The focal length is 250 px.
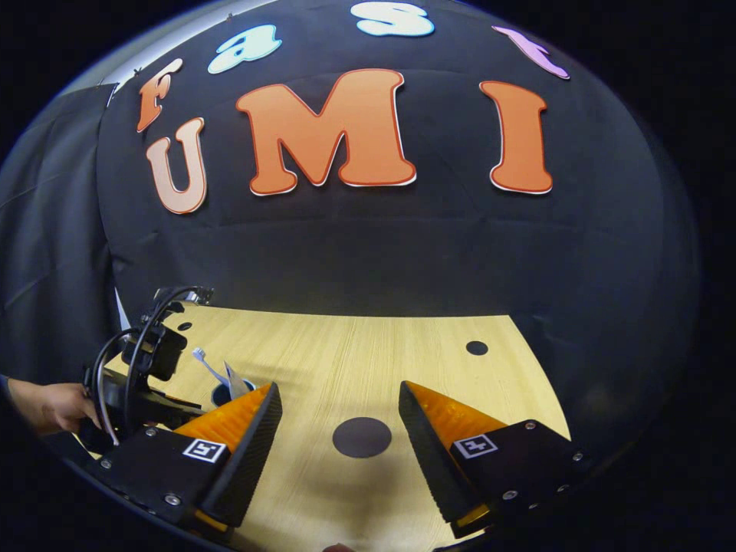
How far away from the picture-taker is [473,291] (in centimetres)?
57.3

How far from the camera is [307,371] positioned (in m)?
0.483

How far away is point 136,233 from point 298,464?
97.9 cm

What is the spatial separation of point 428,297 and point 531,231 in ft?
1.044

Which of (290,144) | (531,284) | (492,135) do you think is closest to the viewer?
(492,135)

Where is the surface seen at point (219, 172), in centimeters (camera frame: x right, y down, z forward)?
(-36.7, -30.8, 49.3)

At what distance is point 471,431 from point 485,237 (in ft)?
1.624

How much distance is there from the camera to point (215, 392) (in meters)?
0.303

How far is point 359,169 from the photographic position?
18.12 inches

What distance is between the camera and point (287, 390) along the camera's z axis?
42.2 centimetres

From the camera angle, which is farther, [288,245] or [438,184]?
[288,245]

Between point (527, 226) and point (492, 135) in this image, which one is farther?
point (527, 226)

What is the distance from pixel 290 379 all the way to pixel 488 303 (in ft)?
1.708

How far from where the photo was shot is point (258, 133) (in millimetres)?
431

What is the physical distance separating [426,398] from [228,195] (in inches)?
25.26

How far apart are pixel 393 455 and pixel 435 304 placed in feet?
1.382

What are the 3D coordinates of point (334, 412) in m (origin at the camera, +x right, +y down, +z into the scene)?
(-0.051, 0.278, 0.374)

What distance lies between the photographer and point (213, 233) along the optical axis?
591 mm

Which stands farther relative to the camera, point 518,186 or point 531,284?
point 531,284

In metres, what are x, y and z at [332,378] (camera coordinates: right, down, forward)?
(-0.068, 0.240, 0.464)

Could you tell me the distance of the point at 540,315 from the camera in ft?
1.852

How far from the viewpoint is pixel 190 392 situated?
0.388 meters

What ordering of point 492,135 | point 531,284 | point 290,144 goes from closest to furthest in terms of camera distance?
point 492,135 → point 290,144 → point 531,284
